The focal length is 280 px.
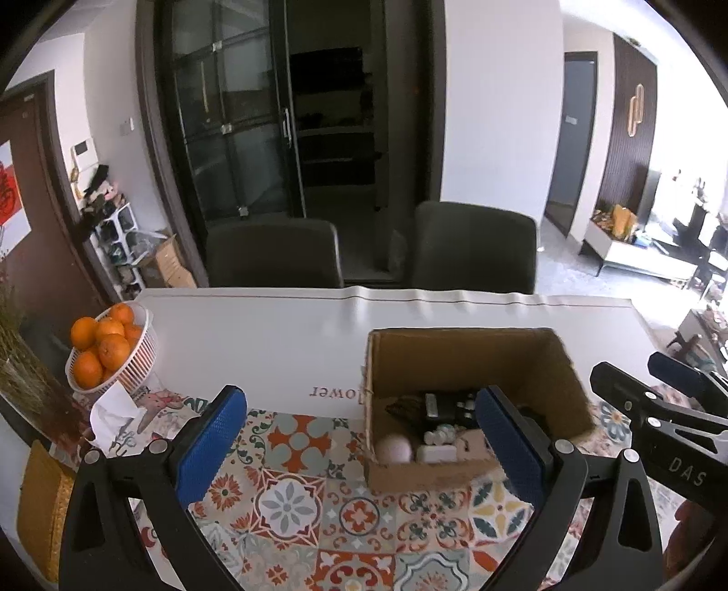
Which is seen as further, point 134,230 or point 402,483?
point 134,230

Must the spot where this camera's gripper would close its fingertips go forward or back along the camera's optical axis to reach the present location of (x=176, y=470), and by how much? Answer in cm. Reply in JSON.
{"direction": "back", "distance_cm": 7.4}

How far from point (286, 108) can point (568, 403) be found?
1477 mm

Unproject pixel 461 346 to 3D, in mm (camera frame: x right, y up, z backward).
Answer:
(117, -43, -310)

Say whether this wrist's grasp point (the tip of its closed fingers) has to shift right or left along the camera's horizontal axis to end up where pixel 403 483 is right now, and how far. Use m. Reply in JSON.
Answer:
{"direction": "right", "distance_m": 0.046}

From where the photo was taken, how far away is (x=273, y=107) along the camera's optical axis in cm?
106.6

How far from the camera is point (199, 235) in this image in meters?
1.578

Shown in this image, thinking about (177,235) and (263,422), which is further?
(177,235)

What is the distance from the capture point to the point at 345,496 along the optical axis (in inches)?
11.79

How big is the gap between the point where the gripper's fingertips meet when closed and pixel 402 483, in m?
0.190

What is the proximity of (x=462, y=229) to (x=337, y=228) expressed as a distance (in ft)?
5.968

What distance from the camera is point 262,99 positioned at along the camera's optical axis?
40.90 inches

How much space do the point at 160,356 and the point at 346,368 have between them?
39.5cm

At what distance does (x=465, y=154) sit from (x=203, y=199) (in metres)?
1.488

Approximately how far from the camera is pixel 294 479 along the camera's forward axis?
0.316m

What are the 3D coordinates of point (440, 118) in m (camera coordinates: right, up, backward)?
(0.349, 0.832, -0.980)

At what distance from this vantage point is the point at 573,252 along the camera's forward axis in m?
2.130

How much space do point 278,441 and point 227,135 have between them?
4.933ft

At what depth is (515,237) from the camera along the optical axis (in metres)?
0.670

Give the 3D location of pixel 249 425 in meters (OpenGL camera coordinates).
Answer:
(-0.170, -0.177, -0.376)

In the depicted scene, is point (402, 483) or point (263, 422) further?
point (263, 422)

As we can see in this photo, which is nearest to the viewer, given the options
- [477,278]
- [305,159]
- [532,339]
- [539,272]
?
[532,339]

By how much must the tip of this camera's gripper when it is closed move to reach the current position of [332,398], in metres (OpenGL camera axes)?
(-0.042, -0.102, -0.281)

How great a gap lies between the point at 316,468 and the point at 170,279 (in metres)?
1.700

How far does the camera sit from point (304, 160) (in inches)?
113.10

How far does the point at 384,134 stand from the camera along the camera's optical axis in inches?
49.78

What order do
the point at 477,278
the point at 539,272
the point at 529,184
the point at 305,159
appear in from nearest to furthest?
the point at 477,278 → the point at 529,184 → the point at 539,272 → the point at 305,159
